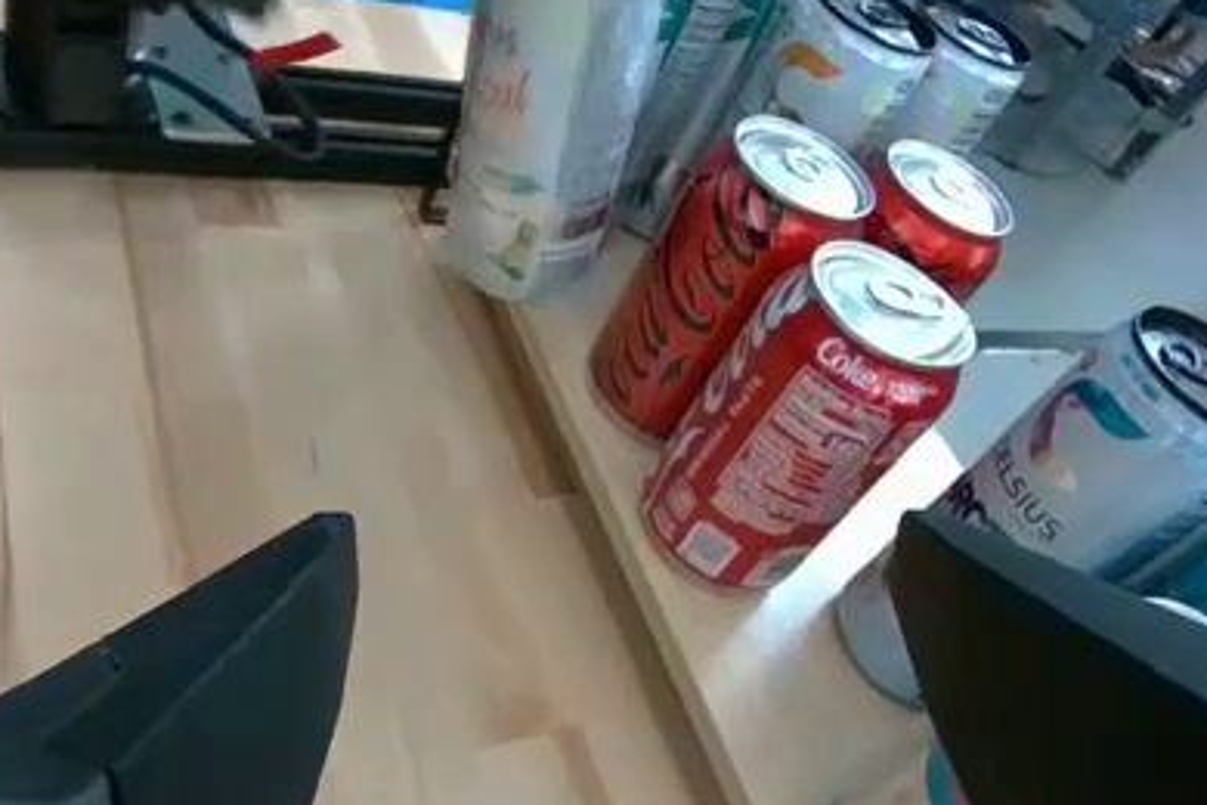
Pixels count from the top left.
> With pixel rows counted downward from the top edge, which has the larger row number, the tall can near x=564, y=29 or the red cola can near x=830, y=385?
The red cola can
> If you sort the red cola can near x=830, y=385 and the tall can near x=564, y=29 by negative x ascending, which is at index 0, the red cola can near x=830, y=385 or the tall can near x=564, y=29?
The red cola can
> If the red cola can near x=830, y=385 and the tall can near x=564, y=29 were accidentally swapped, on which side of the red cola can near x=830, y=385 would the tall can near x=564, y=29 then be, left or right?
Right
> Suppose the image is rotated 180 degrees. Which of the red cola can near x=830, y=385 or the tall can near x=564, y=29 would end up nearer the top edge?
The red cola can
